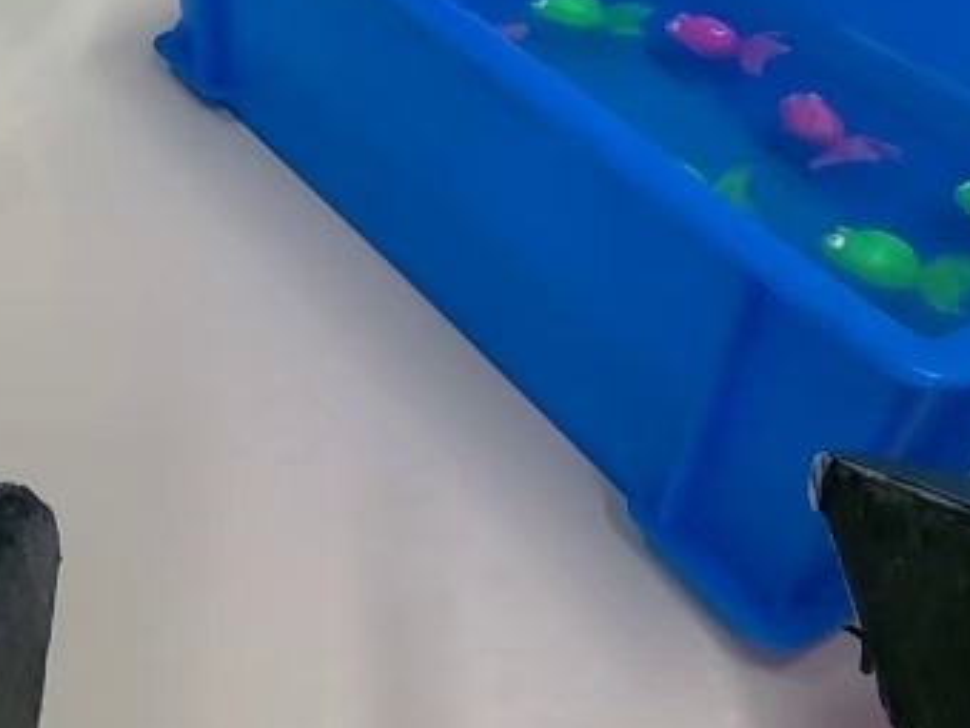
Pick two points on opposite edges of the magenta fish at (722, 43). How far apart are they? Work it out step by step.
True span: about 3.5 cm
Edges: (668, 29), (770, 56)
Span in the image = sqrt((770 - 668)^2 + (56 - 29)^2) = 106 px
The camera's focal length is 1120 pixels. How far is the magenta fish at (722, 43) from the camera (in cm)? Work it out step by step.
Distance from the camera = focal length * true span / span in the image = 1120 * 3.5 / 106 = 37.0 cm
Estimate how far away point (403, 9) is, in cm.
24.8
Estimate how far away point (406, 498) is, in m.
0.260
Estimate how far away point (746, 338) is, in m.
0.204
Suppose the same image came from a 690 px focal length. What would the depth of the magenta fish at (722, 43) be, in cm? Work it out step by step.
Distance from the camera = focal length * true span / span in the image = 690 * 3.5 / 106 = 22.8 cm
